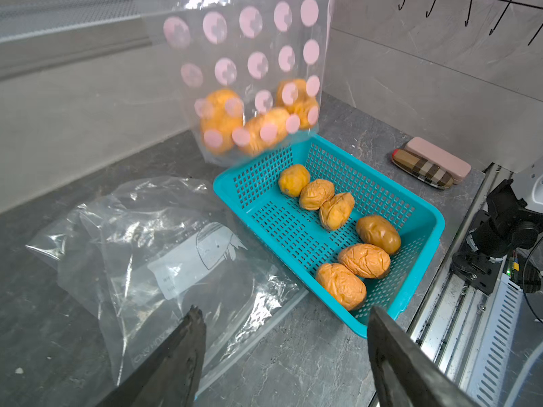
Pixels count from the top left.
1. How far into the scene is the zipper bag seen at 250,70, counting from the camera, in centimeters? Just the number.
29.3
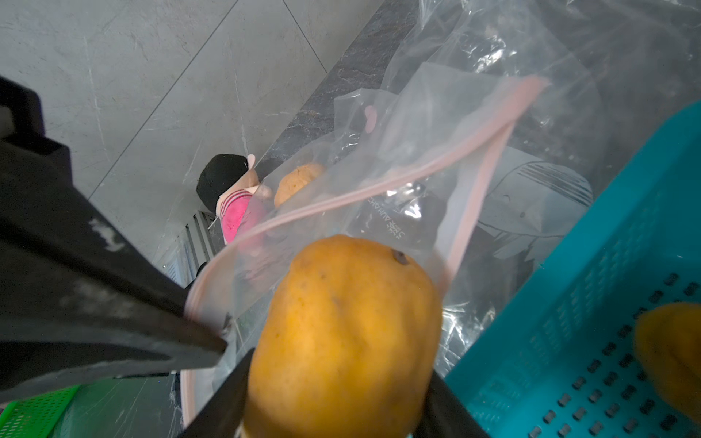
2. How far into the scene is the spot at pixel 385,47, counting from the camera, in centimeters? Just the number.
44.0
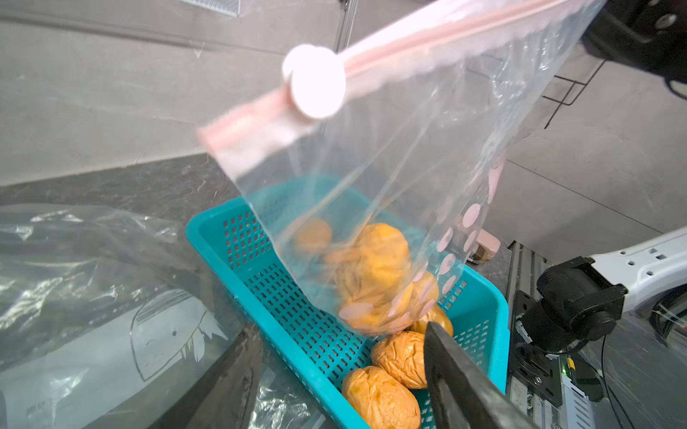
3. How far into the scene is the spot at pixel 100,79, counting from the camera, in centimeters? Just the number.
41.5
